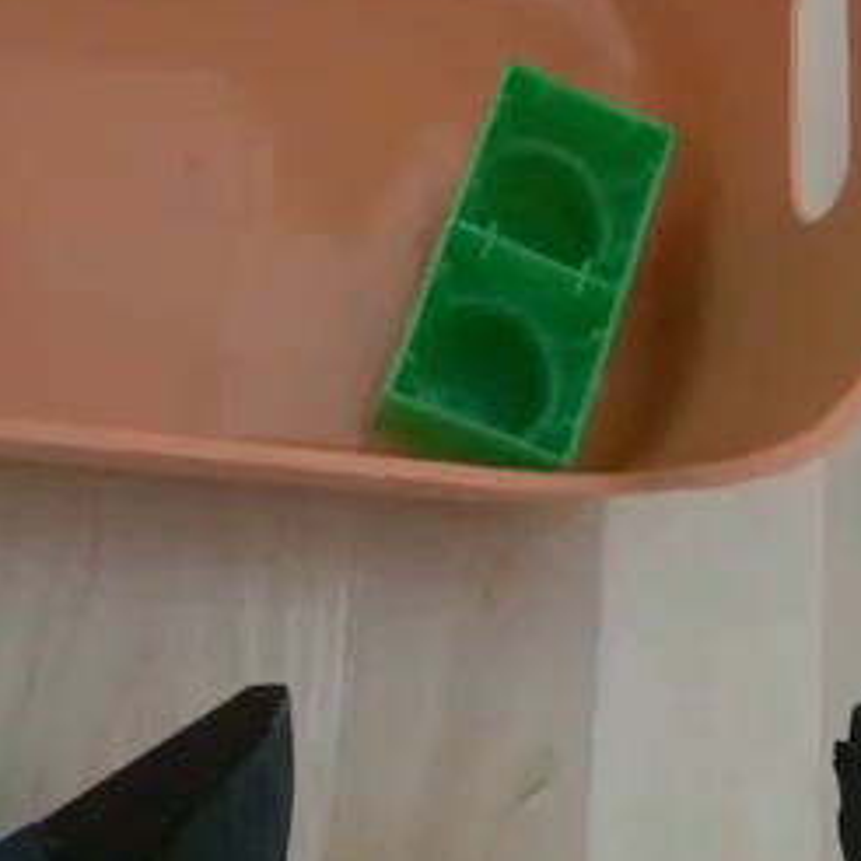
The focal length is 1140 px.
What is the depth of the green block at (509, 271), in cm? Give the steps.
Real size: about 3.2 cm
Edges: (434, 246), (620, 308)
Size in pixels = sqrt((620 - 434)^2 + (308 - 246)^2) = 196 px
Depth = focal length * real size / size in pixels = 1140 * 3.2 / 196 = 18.6 cm
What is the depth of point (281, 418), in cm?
20.8
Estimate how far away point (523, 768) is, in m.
0.207
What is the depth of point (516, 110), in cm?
19.5
